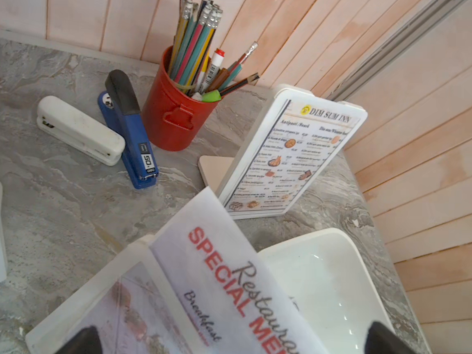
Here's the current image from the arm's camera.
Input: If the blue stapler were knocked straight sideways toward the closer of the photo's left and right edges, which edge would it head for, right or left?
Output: left
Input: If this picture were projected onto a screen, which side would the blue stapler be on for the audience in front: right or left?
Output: left
